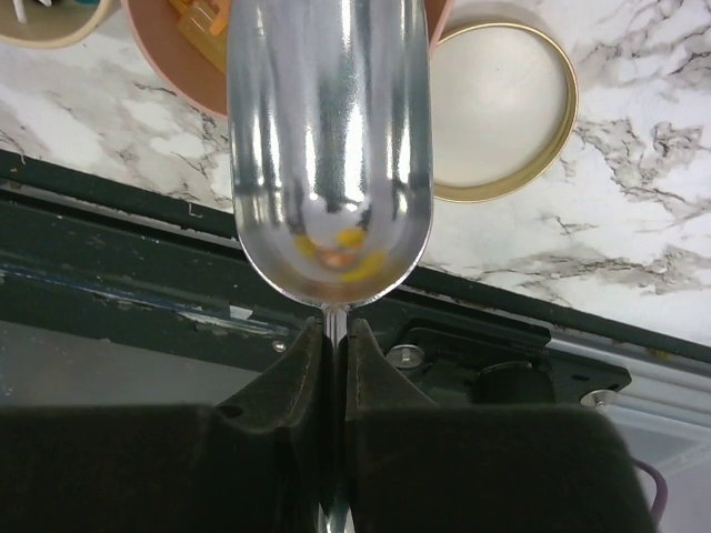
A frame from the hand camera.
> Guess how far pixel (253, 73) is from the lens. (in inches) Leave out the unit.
4.4
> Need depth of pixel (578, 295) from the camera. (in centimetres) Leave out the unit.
29.6
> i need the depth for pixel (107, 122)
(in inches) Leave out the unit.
8.4
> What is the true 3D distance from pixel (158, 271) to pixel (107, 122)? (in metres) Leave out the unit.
0.107
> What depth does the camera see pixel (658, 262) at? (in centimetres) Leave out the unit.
27.2
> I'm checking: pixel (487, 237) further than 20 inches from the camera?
no
